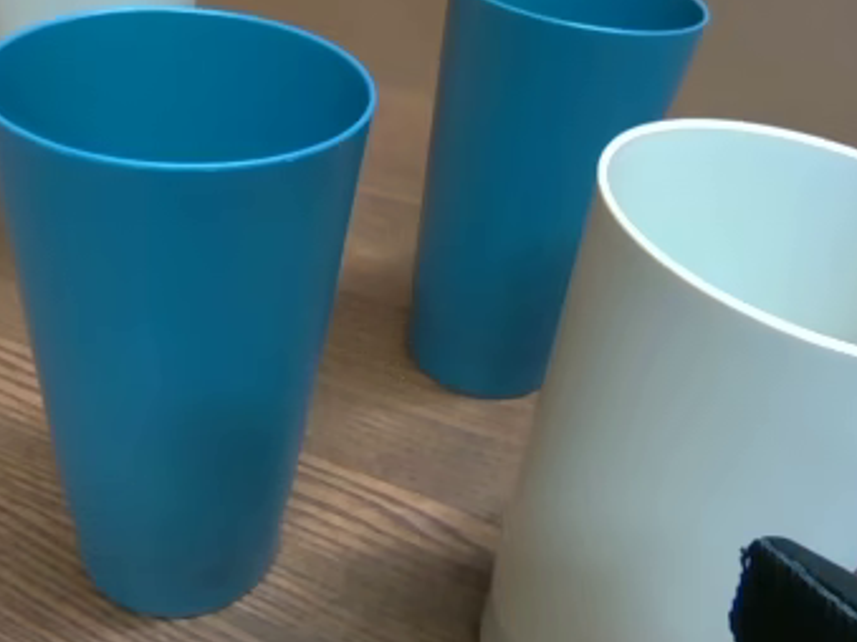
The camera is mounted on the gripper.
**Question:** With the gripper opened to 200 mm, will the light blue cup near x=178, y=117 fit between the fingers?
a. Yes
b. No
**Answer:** a. Yes

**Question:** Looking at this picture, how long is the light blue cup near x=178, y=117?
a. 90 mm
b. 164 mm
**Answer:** b. 164 mm

